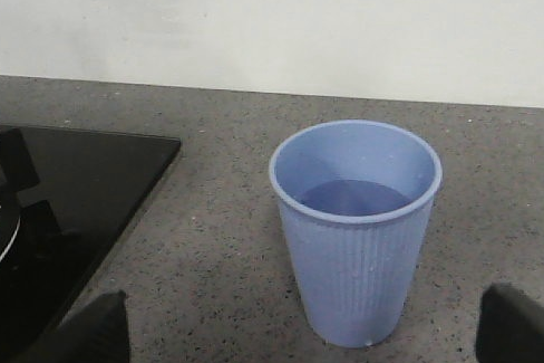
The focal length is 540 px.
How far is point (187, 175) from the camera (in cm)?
44.7
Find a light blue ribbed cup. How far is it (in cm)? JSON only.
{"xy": [355, 230], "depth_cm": 23.4}
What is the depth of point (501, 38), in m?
0.47
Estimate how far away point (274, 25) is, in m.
0.50
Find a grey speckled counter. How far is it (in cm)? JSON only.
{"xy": [216, 259], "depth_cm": 36.9}
